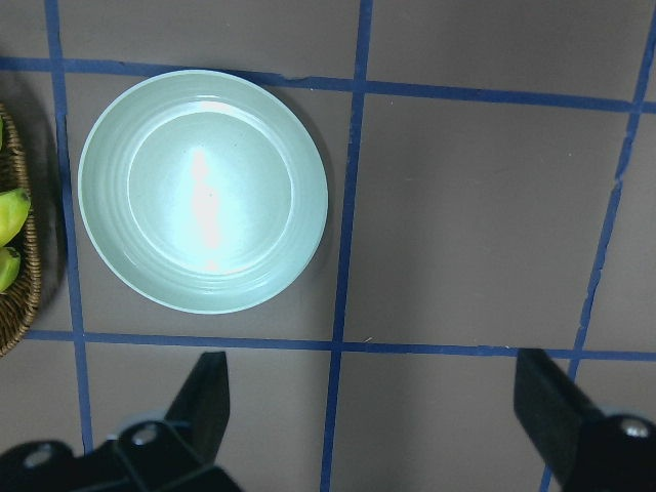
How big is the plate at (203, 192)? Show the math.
Real size ≈ 19.7 cm
Edge pixels: (89, 135), (316, 248)
Size in pixels = √((316 − 89)² + (248 − 135)²) = 254 px
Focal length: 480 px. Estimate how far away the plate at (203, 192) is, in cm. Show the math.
Distance = focal length × real size ÷ size in pixels = 480 × 19.7 ÷ 254 = 37.2 cm
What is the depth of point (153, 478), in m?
0.081
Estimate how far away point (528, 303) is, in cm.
45.6
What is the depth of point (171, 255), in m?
0.414
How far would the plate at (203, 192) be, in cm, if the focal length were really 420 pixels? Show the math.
Distance = focal length × real size ÷ size in pixels = 420 × 19.7 ÷ 254 = 32.6 cm
